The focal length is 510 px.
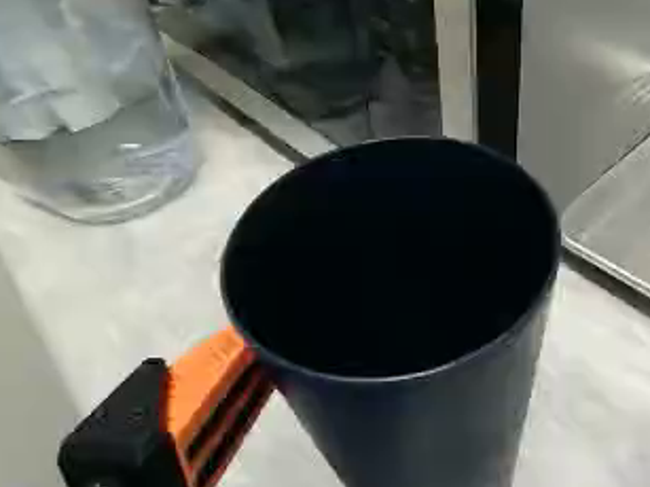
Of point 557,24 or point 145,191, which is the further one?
point 145,191

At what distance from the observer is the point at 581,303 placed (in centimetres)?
28.6

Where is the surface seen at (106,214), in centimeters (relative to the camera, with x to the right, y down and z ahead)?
(-15.2, -2.3, 43.4)

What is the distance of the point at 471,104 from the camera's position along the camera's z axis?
0.206 meters

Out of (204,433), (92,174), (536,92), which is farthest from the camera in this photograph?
(92,174)

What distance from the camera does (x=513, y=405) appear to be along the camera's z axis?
5.27 inches

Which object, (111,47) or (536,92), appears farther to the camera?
(111,47)

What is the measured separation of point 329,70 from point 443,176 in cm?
17.0

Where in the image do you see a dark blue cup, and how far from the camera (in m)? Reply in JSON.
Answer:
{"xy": [420, 443], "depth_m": 0.124}

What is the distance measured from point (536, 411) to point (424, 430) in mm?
163

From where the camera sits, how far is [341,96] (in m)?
0.310

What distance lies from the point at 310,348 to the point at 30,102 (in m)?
0.293

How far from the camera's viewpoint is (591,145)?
11.19 inches

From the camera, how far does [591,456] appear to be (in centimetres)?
22.8

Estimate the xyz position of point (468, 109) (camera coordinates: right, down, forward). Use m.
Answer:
(0.061, -0.058, 0.208)

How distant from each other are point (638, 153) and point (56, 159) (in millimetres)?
417

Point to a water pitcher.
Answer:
(41, 20)

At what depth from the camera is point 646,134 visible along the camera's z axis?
1.102ft

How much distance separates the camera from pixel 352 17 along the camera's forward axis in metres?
0.256
